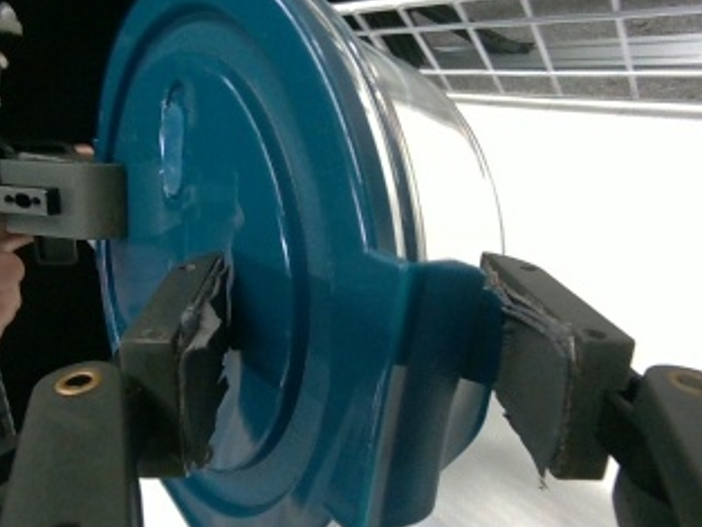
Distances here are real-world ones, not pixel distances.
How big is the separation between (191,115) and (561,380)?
0.091 m

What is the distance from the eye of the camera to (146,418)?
6.4 centimetres

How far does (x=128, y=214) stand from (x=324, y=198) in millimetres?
126

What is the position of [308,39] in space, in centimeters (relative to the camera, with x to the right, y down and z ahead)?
(-0.7, -3.6, 7.7)

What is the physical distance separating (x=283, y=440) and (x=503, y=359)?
0.042m

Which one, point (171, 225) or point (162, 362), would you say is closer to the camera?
point (162, 362)

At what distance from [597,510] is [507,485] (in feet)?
0.166

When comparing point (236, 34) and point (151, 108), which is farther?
point (151, 108)

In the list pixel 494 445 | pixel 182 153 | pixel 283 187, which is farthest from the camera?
pixel 494 445

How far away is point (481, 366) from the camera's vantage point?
85mm

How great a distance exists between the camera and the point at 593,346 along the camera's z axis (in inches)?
2.62

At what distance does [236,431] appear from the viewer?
0.337 feet

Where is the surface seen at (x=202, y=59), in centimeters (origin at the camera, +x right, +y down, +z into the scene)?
(-3.2, -4.4, 10.2)

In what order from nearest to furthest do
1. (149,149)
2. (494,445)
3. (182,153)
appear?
1. (182,153)
2. (149,149)
3. (494,445)

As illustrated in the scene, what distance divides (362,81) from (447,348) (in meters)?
0.043

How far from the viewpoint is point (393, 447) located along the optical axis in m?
0.072

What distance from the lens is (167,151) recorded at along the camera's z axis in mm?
127

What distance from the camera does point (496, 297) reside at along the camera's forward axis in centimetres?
8.3

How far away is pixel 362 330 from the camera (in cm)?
7.2

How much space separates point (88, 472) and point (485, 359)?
6.2 centimetres

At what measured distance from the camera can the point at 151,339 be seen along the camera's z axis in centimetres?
6.3

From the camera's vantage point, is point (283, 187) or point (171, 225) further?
point (171, 225)

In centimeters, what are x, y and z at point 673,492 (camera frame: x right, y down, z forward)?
(3.4, 2.4, 5.4)
